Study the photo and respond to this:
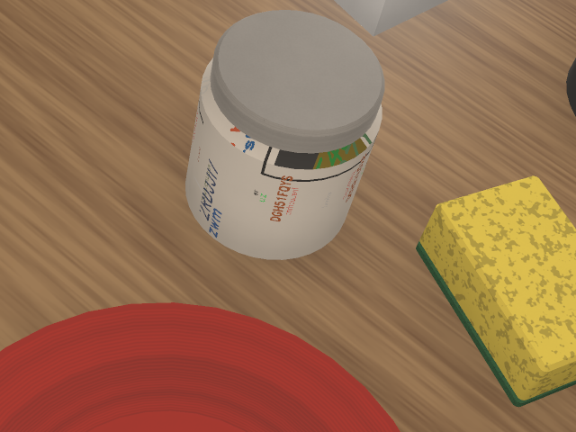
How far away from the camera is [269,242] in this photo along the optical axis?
49.0 cm

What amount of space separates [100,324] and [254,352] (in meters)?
0.07

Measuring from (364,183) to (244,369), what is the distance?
141mm

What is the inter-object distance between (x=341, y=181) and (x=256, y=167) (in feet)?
0.14

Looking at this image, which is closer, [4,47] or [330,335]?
[330,335]

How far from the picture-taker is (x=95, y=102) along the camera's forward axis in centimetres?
55.0

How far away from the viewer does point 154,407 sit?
445mm

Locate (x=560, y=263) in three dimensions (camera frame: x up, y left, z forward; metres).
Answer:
(-0.023, -0.131, 0.491)

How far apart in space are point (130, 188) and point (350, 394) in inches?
6.18

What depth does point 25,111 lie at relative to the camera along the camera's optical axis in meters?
0.54

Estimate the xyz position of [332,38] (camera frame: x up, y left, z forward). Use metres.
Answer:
(0.082, -0.020, 0.470)

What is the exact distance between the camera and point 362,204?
54.0 centimetres

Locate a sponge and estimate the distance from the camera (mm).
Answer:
[510,283], 479 mm

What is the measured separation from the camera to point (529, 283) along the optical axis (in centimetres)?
48.0

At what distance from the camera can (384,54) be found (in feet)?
2.01

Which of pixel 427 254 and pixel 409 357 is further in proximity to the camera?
pixel 427 254

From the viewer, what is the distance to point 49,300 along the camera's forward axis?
472 millimetres

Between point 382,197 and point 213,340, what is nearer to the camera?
point 213,340
